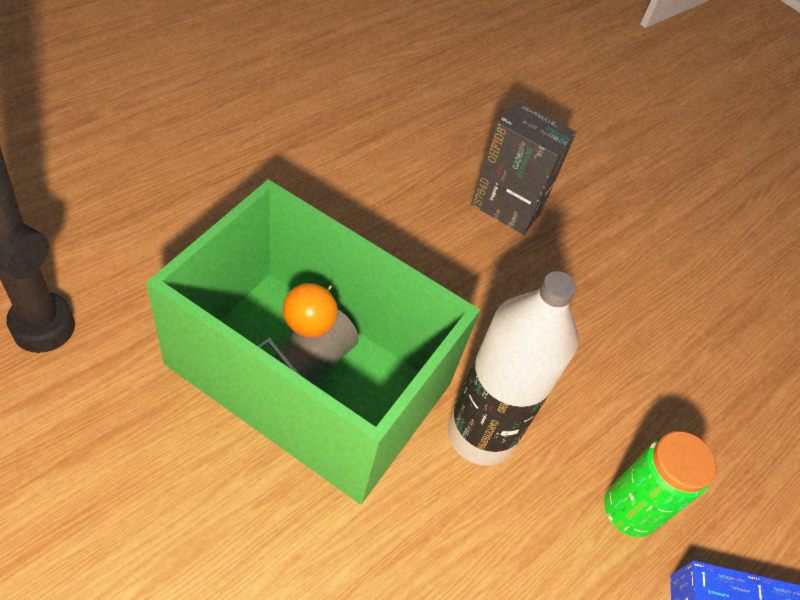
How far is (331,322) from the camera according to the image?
0.868 meters

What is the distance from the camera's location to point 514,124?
1.032 meters

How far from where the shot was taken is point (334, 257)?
2.990 feet

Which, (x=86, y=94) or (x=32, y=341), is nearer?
(x=32, y=341)

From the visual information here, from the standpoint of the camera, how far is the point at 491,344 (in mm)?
752

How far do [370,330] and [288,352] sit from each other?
0.130 meters

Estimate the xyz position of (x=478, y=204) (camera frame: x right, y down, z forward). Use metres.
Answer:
(0.120, -0.146, 1.152)

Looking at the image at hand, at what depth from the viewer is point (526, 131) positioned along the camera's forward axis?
3.371ft

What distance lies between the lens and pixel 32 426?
0.861 meters

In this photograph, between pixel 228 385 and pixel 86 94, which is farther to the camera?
pixel 86 94

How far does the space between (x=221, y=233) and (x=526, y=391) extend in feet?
1.250

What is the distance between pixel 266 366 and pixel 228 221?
0.637 ft

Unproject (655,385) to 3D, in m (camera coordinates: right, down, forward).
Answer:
(0.345, 0.115, 1.017)

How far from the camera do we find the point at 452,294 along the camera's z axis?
2.763ft

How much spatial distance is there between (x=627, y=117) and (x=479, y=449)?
2.456ft

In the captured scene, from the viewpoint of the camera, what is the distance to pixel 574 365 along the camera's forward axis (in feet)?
3.337

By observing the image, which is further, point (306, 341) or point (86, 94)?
point (86, 94)

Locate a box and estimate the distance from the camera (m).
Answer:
[521, 166], 1.055 m
